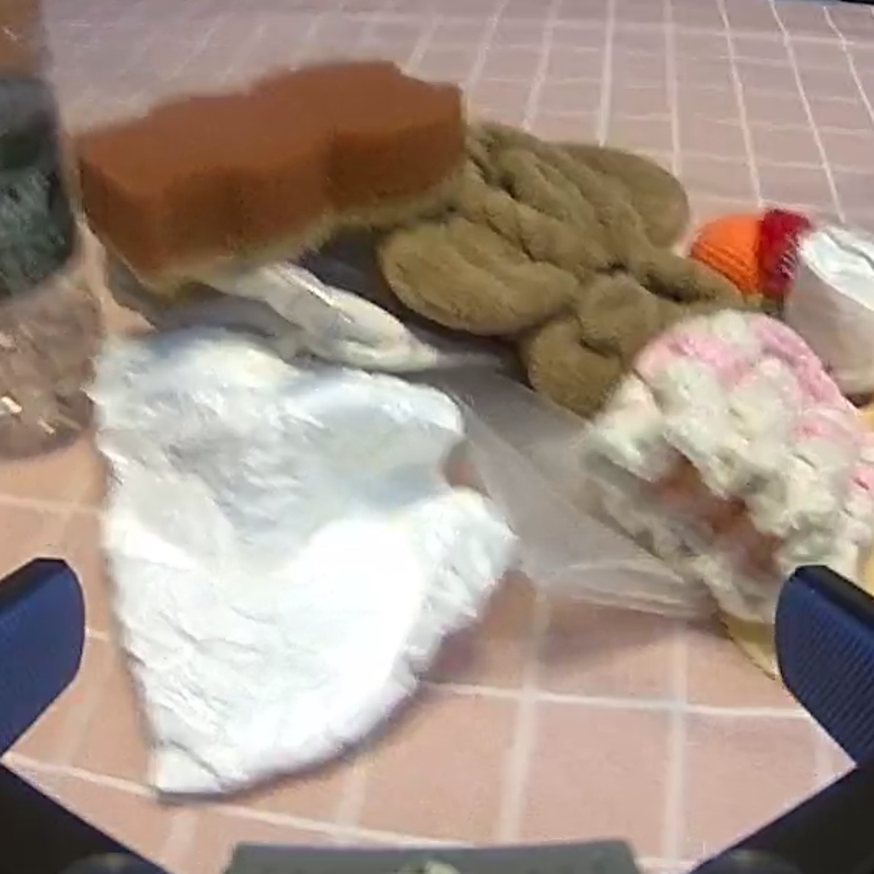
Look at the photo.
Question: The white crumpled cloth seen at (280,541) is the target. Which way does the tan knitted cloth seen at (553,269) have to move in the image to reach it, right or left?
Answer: Left

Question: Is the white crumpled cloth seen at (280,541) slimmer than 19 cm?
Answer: Yes

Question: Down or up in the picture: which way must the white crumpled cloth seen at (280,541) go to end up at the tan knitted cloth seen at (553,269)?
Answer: Up

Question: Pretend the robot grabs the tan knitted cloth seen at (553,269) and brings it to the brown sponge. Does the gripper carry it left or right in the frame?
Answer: Left

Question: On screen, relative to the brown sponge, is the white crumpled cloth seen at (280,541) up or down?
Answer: Down

